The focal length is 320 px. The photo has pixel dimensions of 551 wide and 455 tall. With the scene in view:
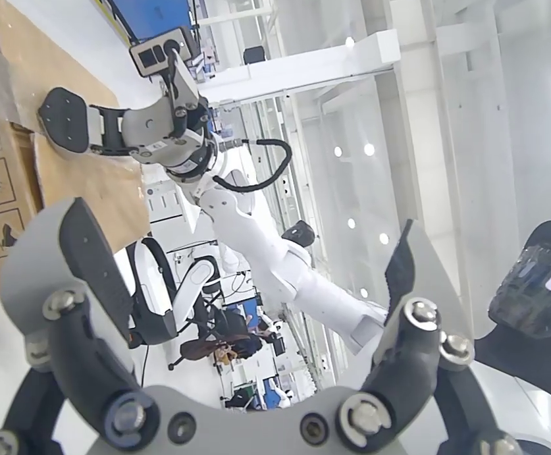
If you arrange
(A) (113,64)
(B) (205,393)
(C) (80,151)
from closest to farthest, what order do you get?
1. (C) (80,151)
2. (A) (113,64)
3. (B) (205,393)

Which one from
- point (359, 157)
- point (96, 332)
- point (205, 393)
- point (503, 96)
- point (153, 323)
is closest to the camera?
point (96, 332)

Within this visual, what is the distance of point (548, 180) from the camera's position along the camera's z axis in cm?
584.2

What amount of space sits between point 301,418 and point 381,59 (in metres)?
7.621

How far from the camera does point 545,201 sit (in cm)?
601.4

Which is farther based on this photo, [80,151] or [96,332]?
[80,151]

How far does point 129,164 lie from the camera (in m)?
0.426

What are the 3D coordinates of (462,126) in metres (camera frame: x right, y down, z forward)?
(4.106, -2.230, 7.017)

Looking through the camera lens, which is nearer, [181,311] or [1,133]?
[1,133]

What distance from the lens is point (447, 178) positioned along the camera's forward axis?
7.447 m

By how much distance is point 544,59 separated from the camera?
5.125 metres

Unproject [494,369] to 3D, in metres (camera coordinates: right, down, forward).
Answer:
(0.323, 0.210, 0.486)

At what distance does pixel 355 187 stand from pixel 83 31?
687.7 centimetres

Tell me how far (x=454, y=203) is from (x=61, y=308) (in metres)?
8.468

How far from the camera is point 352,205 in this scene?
8.326m

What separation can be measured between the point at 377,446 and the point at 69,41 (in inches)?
117.74

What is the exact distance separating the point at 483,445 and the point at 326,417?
1.49 inches

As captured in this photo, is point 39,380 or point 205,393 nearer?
point 39,380

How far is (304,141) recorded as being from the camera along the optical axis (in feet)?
26.939

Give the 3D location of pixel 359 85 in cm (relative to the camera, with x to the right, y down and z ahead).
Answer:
(209.3, -351.3, 775.0)

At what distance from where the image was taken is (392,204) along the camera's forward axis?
26.757ft

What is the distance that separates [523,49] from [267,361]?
741.0 centimetres

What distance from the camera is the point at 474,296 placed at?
7.503 m
